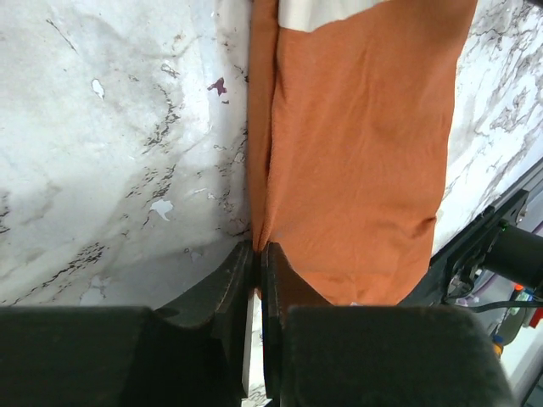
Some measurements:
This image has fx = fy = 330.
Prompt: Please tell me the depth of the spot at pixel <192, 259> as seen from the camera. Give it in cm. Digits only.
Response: 13.7

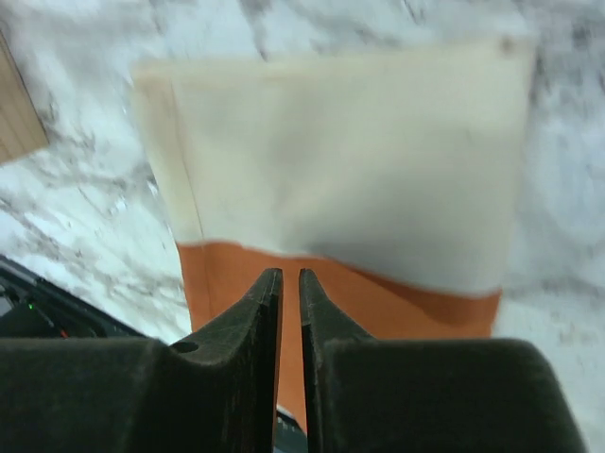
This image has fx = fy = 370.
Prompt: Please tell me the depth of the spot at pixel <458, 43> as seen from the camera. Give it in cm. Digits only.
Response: 10.0

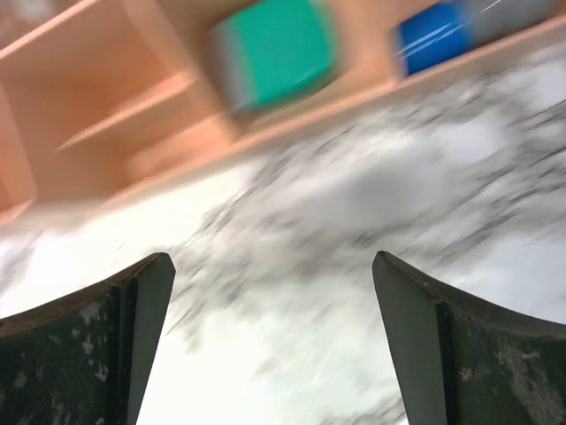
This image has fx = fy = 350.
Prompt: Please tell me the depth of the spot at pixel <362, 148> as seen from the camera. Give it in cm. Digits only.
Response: 19.4

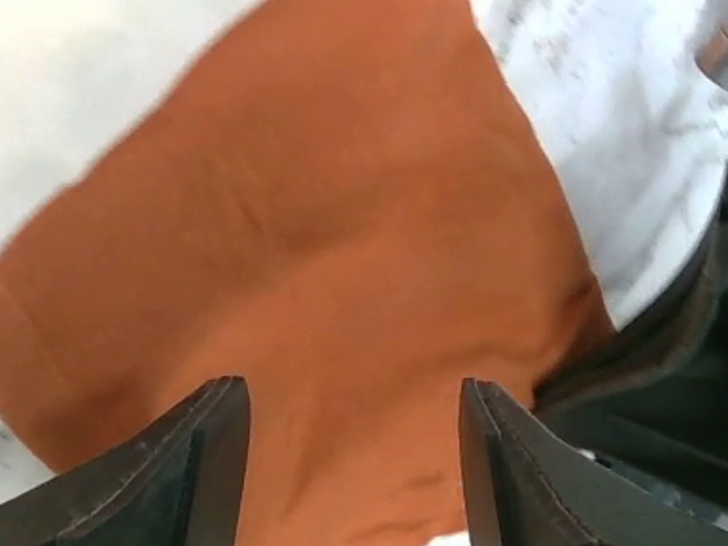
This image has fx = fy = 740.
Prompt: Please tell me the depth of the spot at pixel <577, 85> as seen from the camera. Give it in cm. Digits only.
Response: 24.5

